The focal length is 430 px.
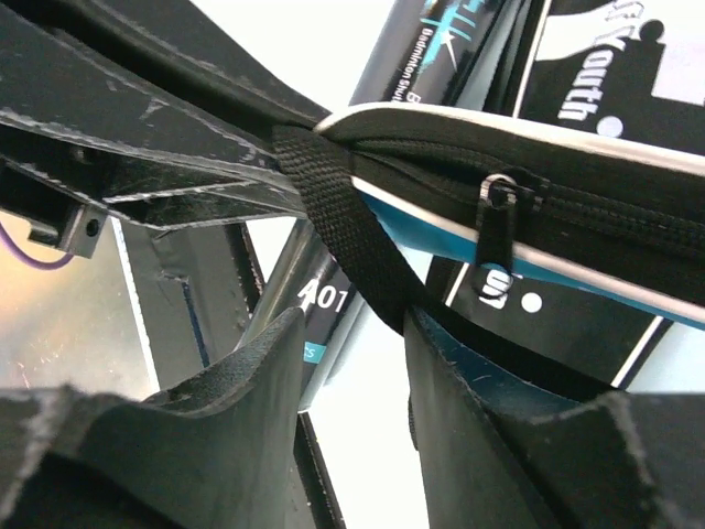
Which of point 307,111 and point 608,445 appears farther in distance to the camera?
point 307,111

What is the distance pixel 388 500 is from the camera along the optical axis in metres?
0.31

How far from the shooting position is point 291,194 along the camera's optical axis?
0.412ft

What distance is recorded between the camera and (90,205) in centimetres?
13.0

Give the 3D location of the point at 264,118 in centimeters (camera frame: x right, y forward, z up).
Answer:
(-2.4, 11.2, 3.9)

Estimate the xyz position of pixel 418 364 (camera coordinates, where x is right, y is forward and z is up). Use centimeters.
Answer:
(1.7, 12.2, -2.7)

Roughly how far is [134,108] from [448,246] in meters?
0.08

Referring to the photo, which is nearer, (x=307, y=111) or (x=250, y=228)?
(x=307, y=111)

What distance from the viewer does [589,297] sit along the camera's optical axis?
0.23m

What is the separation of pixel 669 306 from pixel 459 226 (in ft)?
0.14

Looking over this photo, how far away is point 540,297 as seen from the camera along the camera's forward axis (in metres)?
0.24

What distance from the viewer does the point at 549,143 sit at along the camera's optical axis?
8.7cm

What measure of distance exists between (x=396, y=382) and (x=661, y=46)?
25.2 centimetres

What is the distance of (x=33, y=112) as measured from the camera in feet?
0.27

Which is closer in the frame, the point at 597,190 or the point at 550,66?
the point at 597,190

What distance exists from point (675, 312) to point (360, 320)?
0.25 meters

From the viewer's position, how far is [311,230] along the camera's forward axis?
0.904ft
